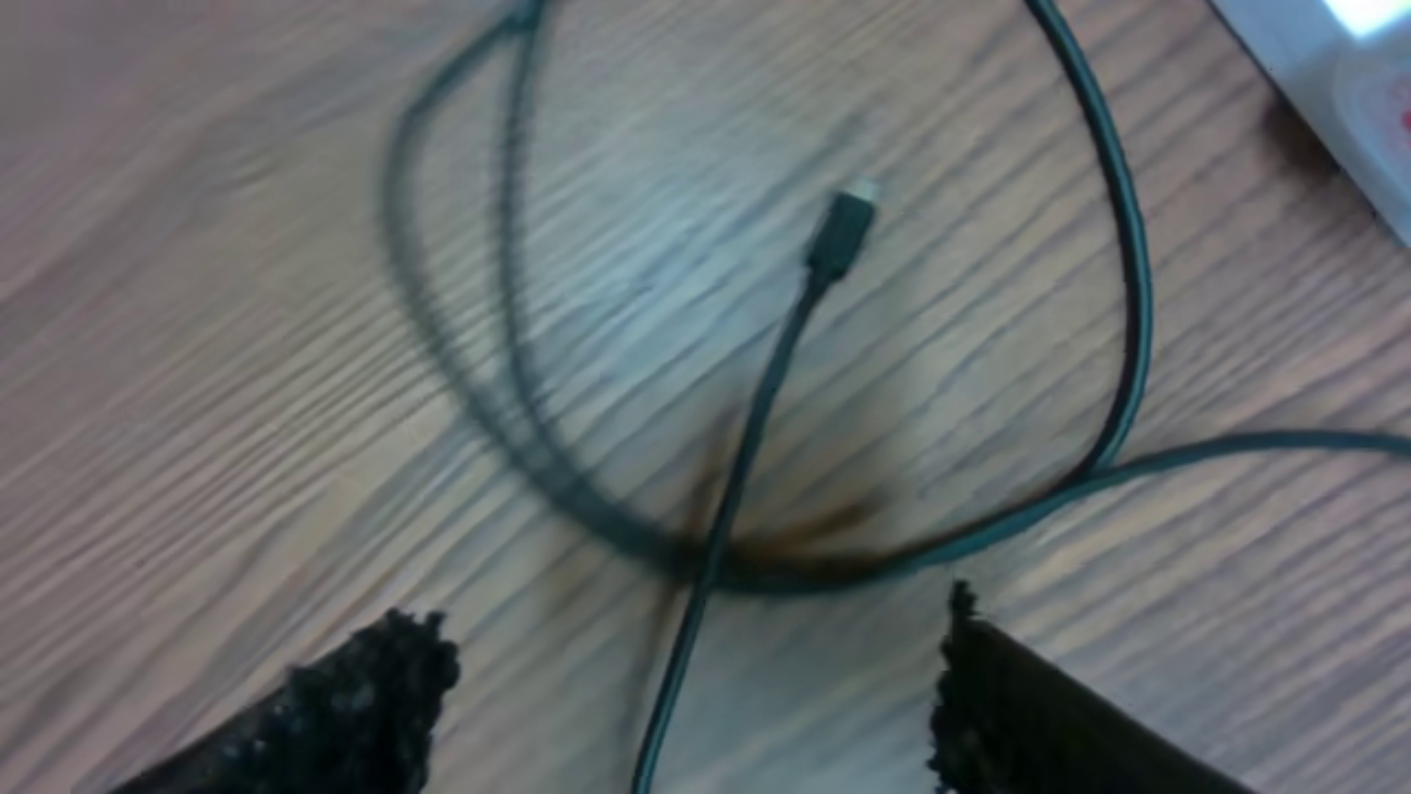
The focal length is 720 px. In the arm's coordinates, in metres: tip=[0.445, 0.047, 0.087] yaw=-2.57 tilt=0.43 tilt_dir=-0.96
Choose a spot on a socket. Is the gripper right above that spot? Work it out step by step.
Socket: pixel (1350, 65)
Going straight down, the gripper lands at: (706, 525)
Offset right in the picture ≈ 0.140 m
Offset up in the picture ≈ 0.107 m
Picture right, in the arm's axes = (cos(yaw), sin(yaw)) = (cos(-2.57), sin(-2.57)) = (-0.841, -0.541)
Picture up, in the arm's axes = (-sin(yaw), cos(yaw)) = (0.541, -0.841)
Move = offset right × picture right + offset up × picture up = 0.140 × (-0.841, -0.541) + 0.107 × (0.541, -0.841) = (-0.060, -0.166) m
Target = tip + move = (0.445, 0.047) + (-0.060, -0.166) = (0.385, -0.119) m
Distance to move = √((-0.060)² + (-0.166)²) = 0.177 m
Lined up (within 0.02 m)? 0.177 ≥ 0.02, so no
